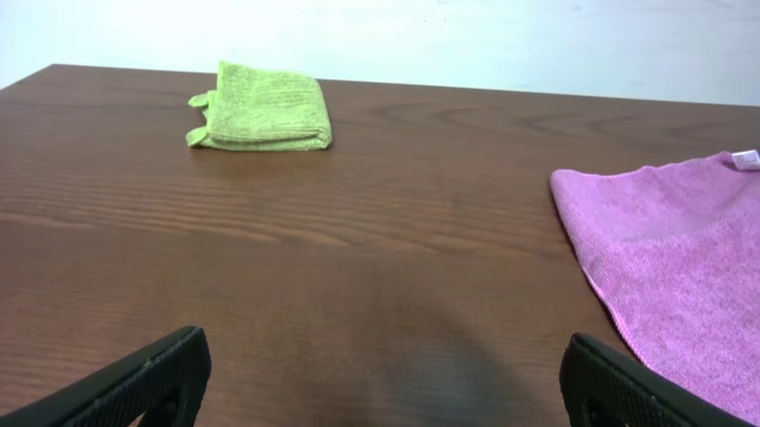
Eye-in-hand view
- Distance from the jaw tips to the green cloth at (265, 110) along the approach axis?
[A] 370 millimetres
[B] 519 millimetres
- A
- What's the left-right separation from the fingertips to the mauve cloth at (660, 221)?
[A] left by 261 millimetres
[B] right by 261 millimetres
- B
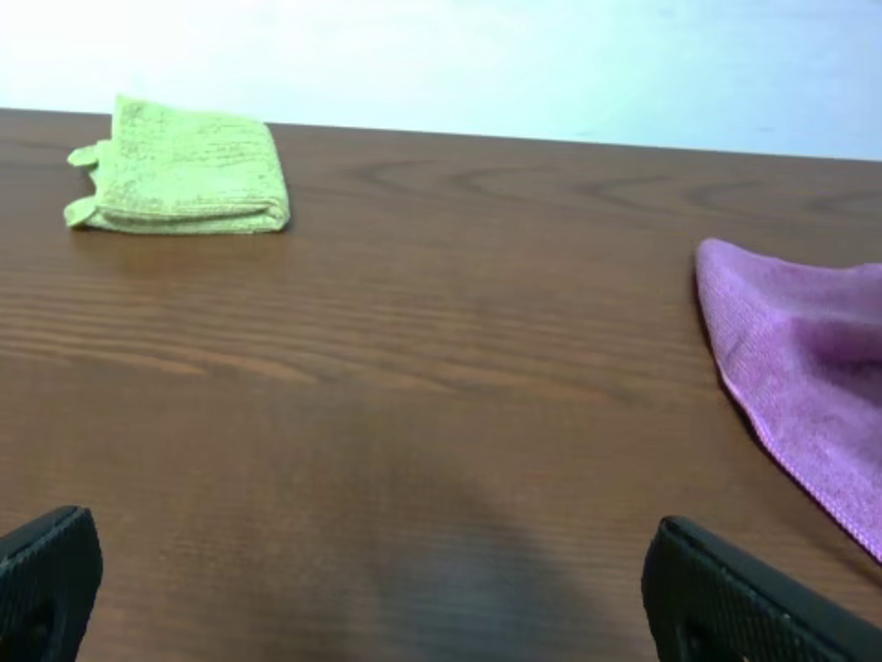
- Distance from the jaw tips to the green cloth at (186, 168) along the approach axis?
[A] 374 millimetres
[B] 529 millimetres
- A
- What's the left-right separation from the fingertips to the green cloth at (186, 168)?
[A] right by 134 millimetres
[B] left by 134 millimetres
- B
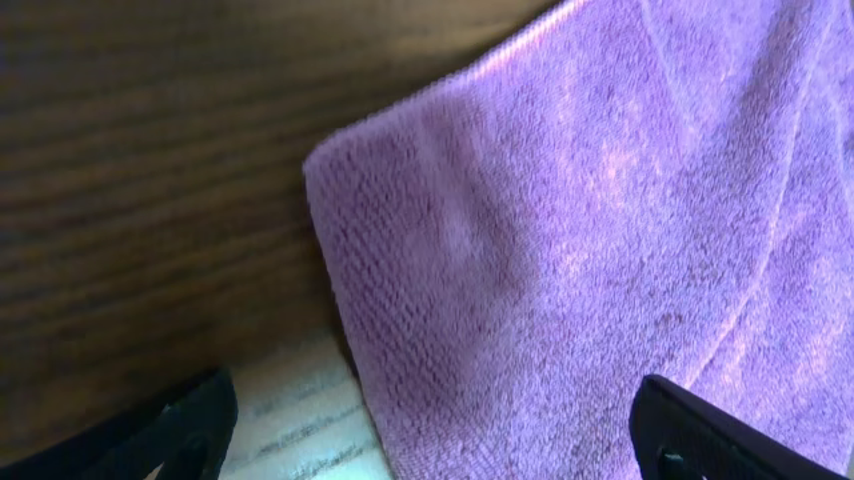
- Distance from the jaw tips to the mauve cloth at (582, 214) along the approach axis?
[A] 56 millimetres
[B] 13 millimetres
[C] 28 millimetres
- A
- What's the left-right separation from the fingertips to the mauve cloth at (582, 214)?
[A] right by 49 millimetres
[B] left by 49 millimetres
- A
